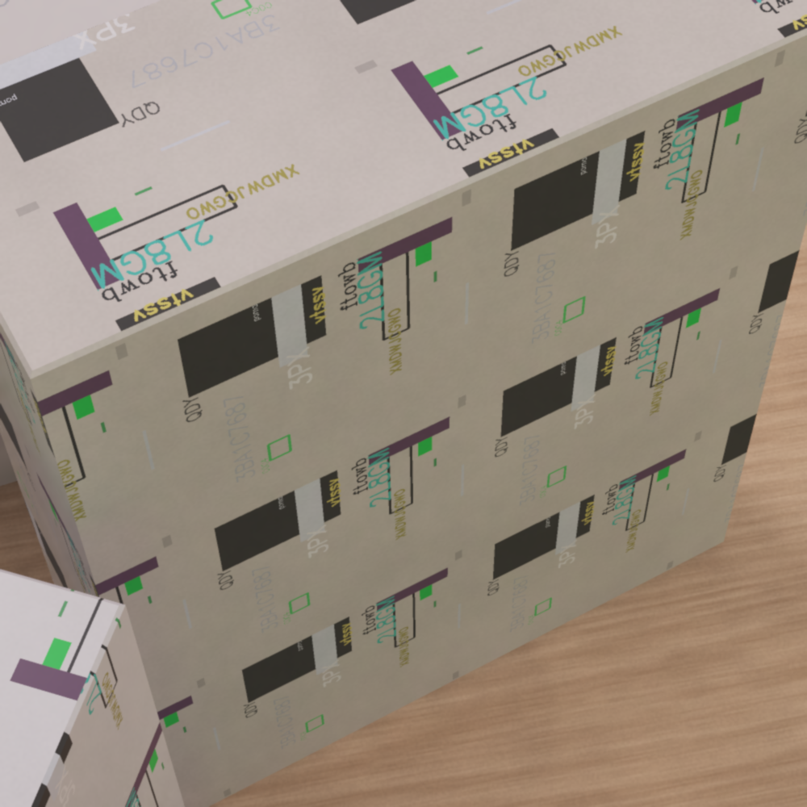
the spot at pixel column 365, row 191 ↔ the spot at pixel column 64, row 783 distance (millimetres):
111
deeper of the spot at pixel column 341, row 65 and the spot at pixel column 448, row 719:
spot at pixel column 448, row 719
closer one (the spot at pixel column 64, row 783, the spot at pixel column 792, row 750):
spot at pixel column 64, row 783
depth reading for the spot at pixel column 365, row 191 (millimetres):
327
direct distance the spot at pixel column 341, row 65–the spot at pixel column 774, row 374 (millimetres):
237
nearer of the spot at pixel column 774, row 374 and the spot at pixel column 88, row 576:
spot at pixel column 88, row 576
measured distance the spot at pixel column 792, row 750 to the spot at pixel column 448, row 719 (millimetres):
85
